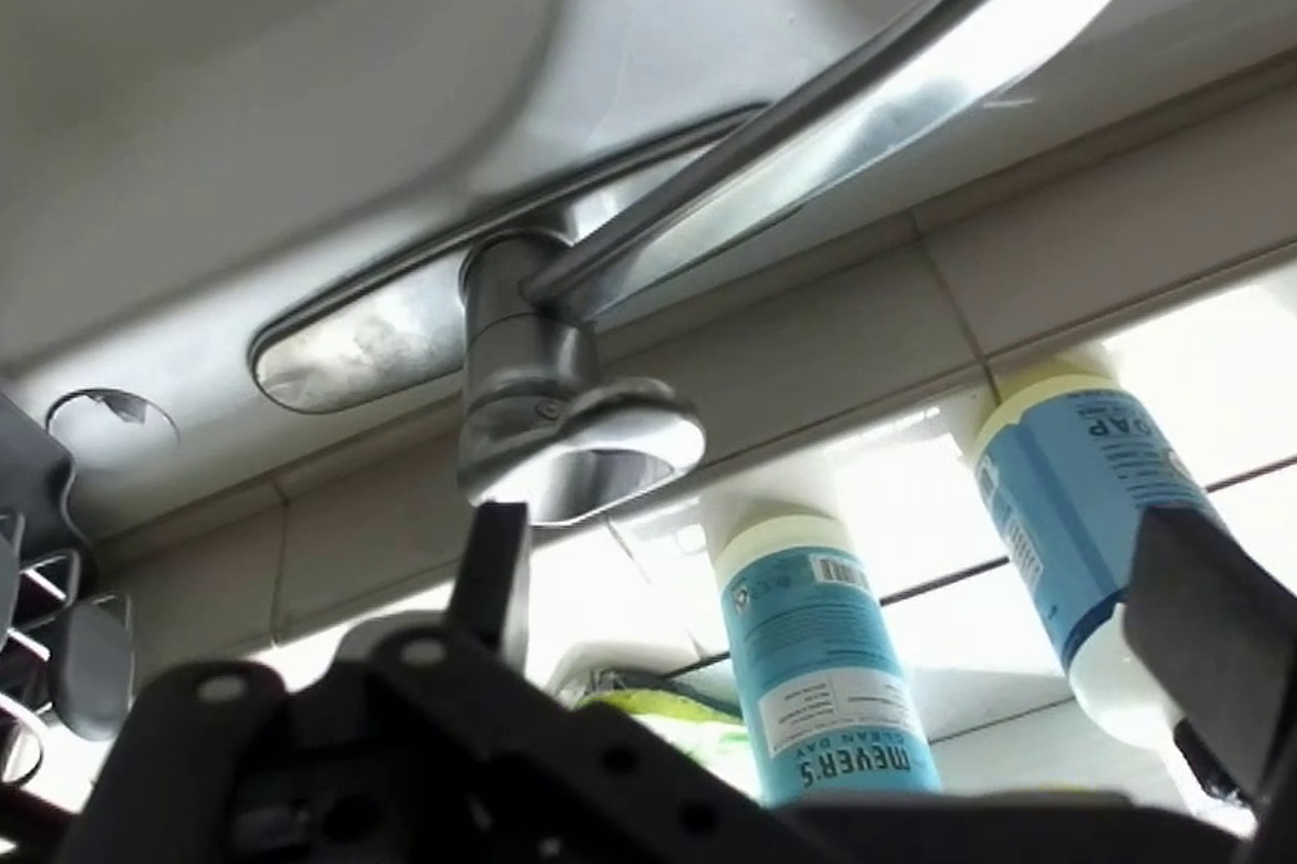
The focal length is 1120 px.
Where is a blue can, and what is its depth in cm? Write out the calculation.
Position in the image: (819, 673)
Edges: (737, 682), (892, 645)
Size in pixels = sqrt((892 - 737)^2 + (682 - 645)^2) = 159 px
Real size: about 5.8 cm
Depth = focal length * real size / size in pixels = 1120 * 5.8 / 159 = 40.9 cm
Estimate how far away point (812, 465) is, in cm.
43.1
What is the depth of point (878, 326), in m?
0.44
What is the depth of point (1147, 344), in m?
0.41
